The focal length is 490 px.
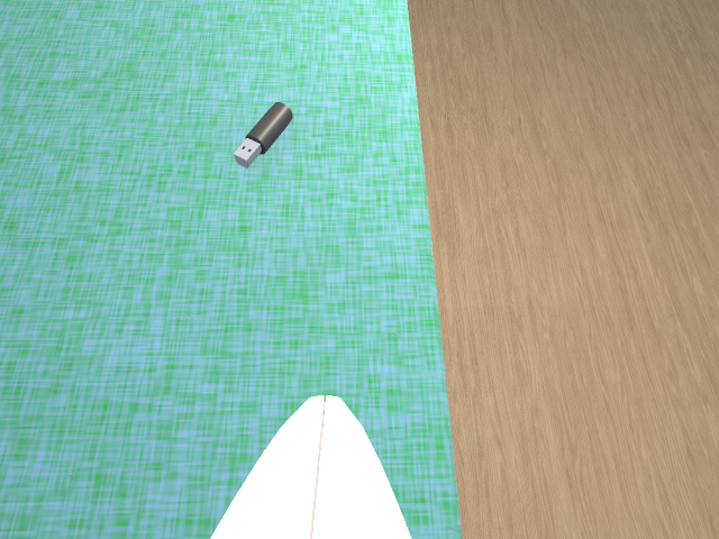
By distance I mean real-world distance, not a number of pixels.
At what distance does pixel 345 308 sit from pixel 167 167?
11.8 centimetres

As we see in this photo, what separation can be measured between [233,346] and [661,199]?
49.23 inches

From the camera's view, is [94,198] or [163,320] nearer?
[163,320]

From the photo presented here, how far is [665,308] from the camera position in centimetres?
104.1

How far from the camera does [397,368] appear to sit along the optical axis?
206 millimetres

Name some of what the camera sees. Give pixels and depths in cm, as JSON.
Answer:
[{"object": "plug", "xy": [264, 134], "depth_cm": 24.5}]

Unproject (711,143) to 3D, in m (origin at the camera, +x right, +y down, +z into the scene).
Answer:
(0.902, -0.324, 1.255)

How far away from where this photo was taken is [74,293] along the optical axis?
215mm

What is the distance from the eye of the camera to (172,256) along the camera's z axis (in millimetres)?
225

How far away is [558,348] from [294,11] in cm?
87.8

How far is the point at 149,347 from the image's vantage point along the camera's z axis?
0.206 meters

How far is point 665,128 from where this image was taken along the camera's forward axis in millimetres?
1272

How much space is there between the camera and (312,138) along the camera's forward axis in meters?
0.260

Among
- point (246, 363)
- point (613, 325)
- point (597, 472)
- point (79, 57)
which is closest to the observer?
point (246, 363)

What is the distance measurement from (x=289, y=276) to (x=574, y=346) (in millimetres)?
916

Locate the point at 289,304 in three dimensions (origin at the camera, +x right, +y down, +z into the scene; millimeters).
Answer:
(-31, 16, 217)

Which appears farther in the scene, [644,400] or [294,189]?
[644,400]

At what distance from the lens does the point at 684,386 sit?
96.6 cm
